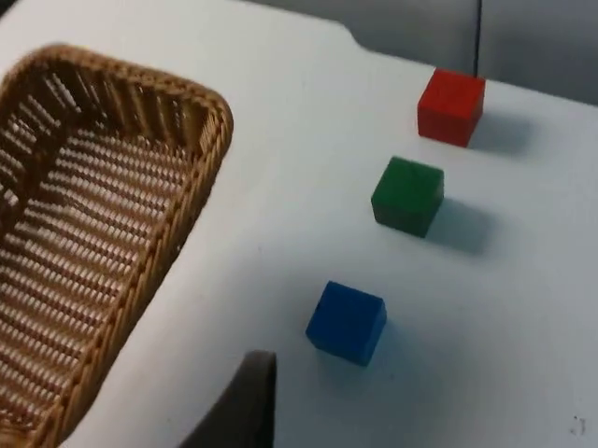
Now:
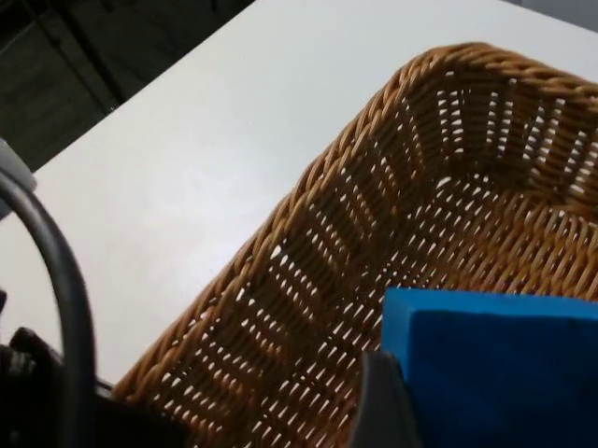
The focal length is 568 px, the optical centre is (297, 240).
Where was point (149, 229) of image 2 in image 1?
out of view
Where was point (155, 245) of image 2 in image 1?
out of view
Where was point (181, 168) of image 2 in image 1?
out of view
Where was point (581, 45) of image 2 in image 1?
[236, 14]
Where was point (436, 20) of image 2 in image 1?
[139, 13]
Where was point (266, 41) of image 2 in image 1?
[15, 54]
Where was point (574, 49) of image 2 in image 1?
[231, 19]
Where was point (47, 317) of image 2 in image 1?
out of view
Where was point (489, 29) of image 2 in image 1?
[175, 14]
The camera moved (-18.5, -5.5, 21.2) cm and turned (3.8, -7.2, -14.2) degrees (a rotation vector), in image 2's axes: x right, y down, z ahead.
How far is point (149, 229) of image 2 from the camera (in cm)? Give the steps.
Match in image 1: out of view, so can't triangulate
Depth by eye ≈ 51.7 cm
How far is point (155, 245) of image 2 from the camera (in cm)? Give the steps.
Match in image 1: out of view, so can't triangulate
Depth by eye ≈ 50.4 cm
